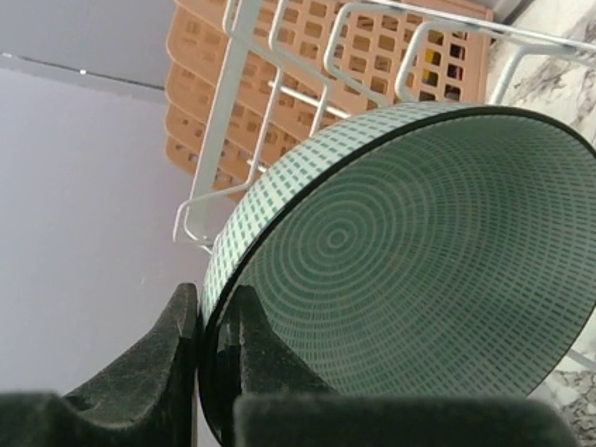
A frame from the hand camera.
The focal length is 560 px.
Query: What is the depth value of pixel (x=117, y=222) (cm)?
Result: Around 69.6 cm.
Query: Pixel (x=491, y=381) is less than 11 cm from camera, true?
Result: No
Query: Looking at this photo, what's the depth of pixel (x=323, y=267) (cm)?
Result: Its depth is about 17.2 cm.
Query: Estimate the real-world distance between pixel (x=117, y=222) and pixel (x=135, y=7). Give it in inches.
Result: It comes to 10.3 in.
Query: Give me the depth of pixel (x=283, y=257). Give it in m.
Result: Approximately 0.160 m.
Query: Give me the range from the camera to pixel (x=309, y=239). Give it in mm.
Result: 164 mm.
